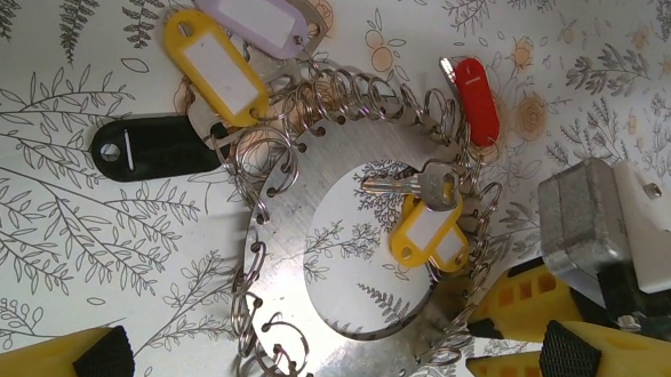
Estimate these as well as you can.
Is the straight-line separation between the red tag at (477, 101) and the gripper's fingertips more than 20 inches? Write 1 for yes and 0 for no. 0
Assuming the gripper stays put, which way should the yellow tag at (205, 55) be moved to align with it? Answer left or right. Right
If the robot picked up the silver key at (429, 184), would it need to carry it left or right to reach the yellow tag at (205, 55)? Left
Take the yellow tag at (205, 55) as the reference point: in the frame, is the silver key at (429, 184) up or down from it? Down
